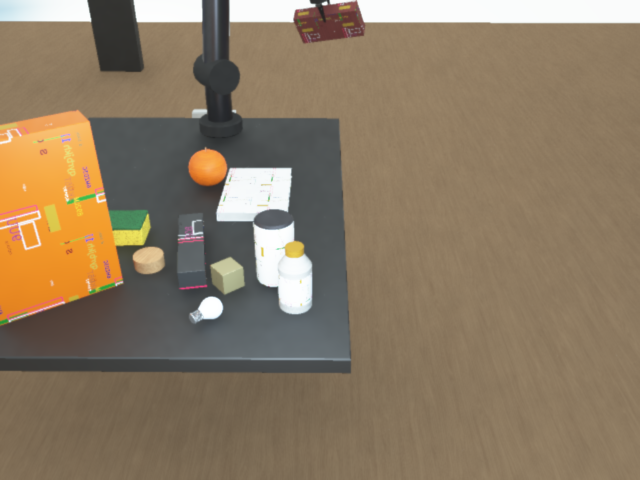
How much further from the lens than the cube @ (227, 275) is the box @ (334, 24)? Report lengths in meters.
Approx. 0.651 metres
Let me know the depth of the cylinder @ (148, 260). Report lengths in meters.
Approx. 1.081 metres
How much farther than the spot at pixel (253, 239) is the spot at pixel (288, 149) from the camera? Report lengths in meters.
Approx. 0.359 metres
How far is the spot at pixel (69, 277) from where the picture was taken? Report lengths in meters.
Approx. 0.996 metres
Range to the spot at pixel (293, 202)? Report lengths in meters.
Approx. 1.307 metres
